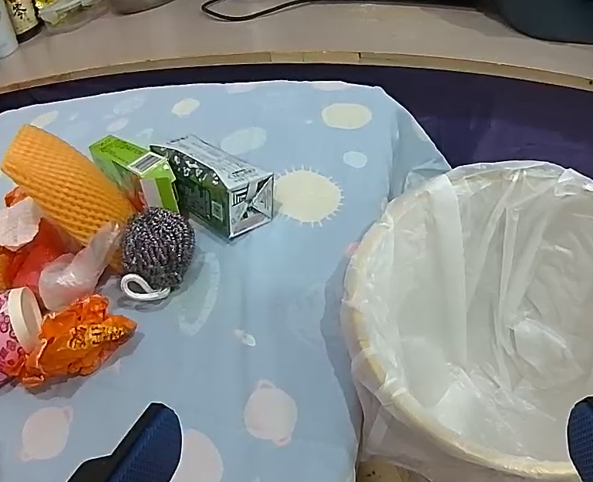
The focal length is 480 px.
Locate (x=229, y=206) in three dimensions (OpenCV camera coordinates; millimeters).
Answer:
(-50, -26, 352)

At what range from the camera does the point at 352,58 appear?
0.55m

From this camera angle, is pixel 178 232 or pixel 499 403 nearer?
pixel 178 232

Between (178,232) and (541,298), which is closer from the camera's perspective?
(178,232)

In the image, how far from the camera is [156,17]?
79.7 centimetres

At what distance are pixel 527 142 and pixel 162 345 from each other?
23.08 inches

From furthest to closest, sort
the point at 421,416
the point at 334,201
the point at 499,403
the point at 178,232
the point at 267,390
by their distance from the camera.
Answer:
1. the point at 499,403
2. the point at 334,201
3. the point at 178,232
4. the point at 267,390
5. the point at 421,416

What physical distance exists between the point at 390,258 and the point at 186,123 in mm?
301

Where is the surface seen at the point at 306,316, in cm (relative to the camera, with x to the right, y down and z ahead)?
(0.6, 5.1, 32.4)

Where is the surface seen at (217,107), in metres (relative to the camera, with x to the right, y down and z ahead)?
(-0.095, -0.153, 0.534)

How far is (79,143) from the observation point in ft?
1.77

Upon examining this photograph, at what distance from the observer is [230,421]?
0.902ft

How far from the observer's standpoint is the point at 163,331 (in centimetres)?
32.8

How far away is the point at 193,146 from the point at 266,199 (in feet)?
0.28

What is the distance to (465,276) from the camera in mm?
410

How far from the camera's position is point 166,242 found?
332 millimetres

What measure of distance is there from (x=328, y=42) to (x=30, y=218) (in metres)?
0.41

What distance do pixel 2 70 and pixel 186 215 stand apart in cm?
74.9

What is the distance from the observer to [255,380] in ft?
0.96

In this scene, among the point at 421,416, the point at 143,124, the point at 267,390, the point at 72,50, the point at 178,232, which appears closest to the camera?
the point at 421,416

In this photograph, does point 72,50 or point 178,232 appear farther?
point 72,50

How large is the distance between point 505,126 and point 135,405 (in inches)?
23.82

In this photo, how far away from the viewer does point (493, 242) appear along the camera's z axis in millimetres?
383
